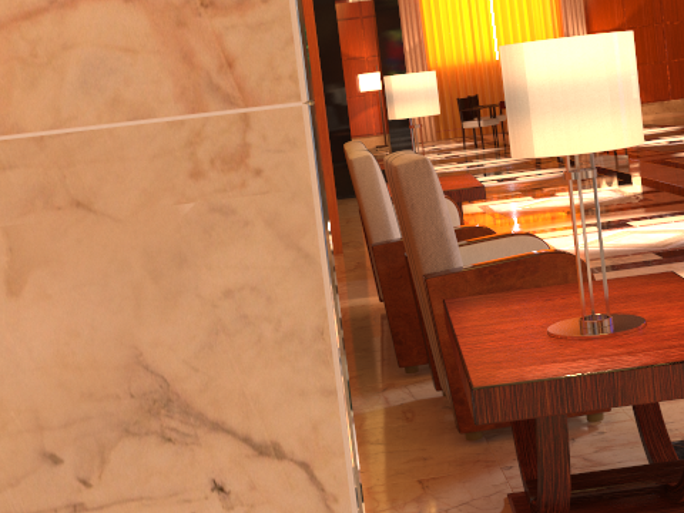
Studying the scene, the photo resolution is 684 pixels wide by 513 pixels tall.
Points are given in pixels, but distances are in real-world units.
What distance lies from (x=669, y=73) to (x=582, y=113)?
23.9 meters

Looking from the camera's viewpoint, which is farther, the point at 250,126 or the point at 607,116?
the point at 607,116

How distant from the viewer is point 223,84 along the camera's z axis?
1.56m

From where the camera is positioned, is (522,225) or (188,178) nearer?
(188,178)

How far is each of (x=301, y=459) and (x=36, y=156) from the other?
1.63ft

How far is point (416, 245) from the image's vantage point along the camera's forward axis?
4.20 metres

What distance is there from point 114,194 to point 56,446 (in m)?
0.32

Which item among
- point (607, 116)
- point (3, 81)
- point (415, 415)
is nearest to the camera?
point (3, 81)

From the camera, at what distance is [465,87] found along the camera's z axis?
1011 inches

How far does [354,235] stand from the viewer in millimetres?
10607

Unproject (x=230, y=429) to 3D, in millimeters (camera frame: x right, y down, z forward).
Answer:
(-138, 215, 1613)

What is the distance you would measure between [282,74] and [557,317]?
6.49 ft

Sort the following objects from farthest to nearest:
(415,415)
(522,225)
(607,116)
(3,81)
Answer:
(522,225) > (415,415) > (607,116) > (3,81)

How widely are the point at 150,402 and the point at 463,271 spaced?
2581mm

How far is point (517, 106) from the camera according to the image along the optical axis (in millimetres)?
3028

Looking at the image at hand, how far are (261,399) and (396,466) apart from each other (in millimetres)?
2525

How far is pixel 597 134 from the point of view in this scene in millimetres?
2948

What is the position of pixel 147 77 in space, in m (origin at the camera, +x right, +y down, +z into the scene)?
(-0.24, -0.22, 1.56)

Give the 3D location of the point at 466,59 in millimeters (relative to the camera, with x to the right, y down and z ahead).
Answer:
(2543, -4036, 25542)

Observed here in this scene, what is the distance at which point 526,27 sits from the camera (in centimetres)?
2556

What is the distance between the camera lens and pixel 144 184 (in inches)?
61.9

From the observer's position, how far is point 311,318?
1.60m

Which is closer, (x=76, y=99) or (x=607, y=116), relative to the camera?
(x=76, y=99)
